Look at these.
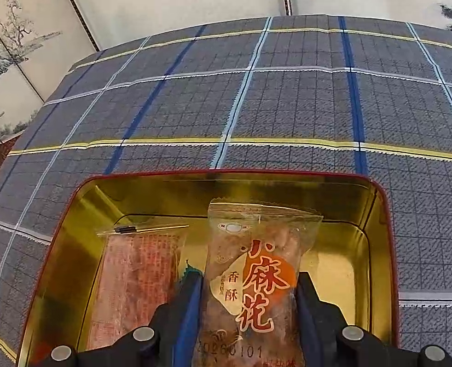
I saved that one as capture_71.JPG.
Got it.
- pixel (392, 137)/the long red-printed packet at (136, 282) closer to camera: the long red-printed packet at (136, 282)
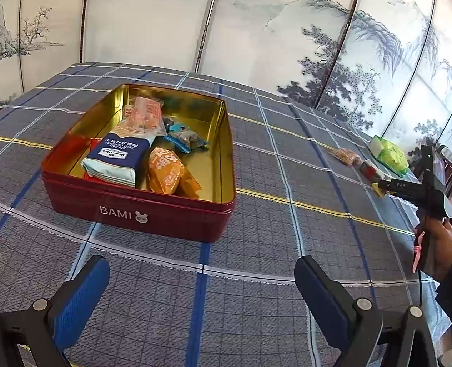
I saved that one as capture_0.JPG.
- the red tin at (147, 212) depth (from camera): 7 inches
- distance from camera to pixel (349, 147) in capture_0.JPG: 21 inches
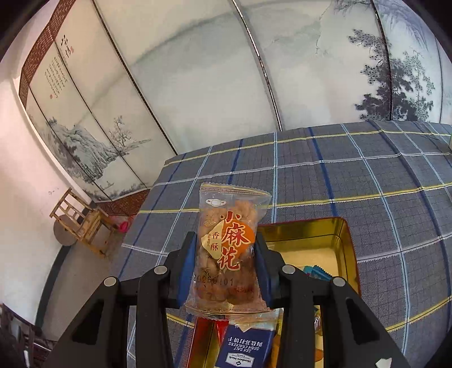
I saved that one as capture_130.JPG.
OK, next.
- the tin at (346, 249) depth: 7 inches
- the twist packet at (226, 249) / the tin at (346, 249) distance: 7 inches
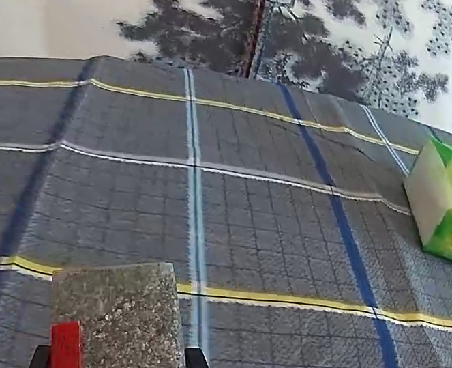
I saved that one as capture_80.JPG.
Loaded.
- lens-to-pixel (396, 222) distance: 12 inches
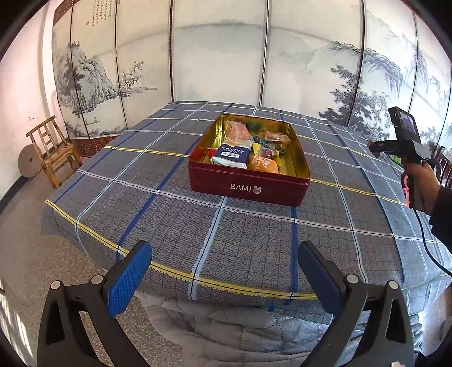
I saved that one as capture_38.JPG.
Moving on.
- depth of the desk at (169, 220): 9 inches
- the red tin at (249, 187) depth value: 9 inches
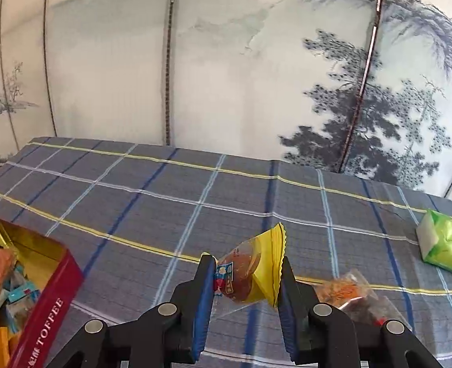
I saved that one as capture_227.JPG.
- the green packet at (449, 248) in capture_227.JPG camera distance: 10 inches
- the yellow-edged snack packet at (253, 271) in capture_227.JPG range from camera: 4 inches
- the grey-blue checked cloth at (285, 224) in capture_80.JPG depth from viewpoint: 11 inches
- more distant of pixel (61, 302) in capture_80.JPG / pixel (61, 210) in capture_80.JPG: pixel (61, 210) in capture_80.JPG
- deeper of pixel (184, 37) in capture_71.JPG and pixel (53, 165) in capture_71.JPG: pixel (184, 37) in capture_71.JPG
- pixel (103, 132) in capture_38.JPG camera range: 47 inches
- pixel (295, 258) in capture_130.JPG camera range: 9 inches
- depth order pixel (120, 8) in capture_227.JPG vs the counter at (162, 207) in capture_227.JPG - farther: pixel (120, 8) in capture_227.JPG
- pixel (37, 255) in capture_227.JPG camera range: 10 inches
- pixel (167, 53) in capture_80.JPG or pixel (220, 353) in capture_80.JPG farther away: pixel (167, 53) in capture_80.JPG
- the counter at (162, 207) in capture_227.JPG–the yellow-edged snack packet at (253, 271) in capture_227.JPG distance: 11 inches
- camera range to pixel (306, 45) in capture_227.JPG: 19 inches
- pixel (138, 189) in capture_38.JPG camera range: 10 inches
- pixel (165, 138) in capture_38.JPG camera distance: 16 inches
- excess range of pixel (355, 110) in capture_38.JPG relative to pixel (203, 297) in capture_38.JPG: 20 inches
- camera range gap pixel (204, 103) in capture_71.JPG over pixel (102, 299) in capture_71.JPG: 6 inches
